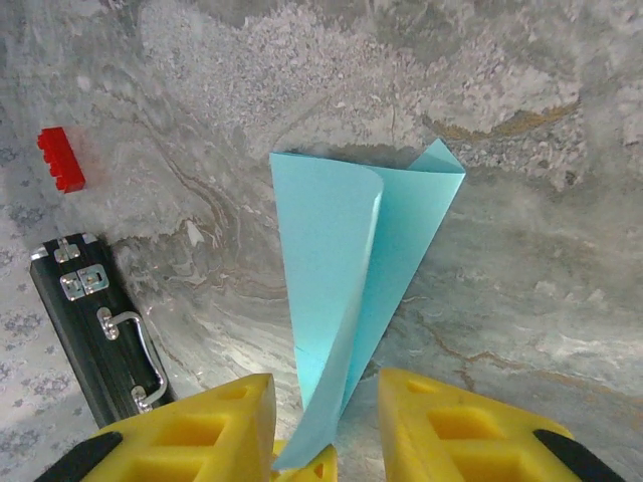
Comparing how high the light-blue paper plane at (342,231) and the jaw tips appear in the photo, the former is higher.
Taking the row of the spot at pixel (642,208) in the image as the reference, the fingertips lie below it.
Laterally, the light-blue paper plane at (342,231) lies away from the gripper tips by 0.007 m to the right.
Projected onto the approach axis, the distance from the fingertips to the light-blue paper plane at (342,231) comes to 0.073 m.
